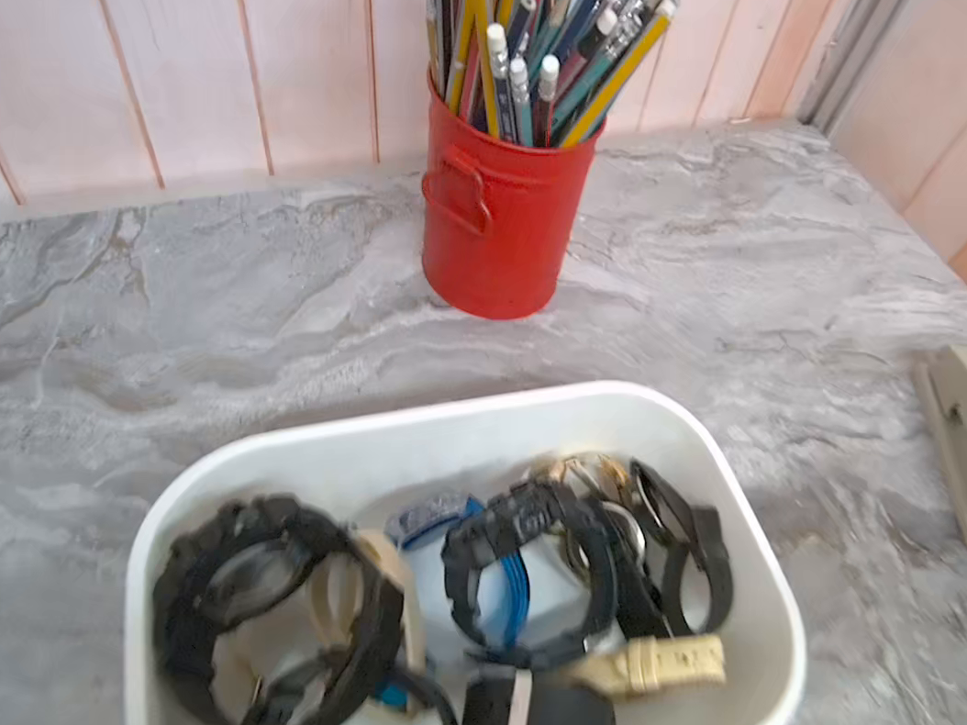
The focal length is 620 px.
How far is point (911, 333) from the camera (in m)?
0.484
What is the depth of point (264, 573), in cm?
22.4
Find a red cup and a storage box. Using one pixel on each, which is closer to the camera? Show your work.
Red cup: at (499, 193), depth ≈ 31.3 cm
Storage box: at (359, 464), depth ≈ 26.7 cm
Depths: 26.7 < 31.3
Answer: storage box
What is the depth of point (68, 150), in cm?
36.5
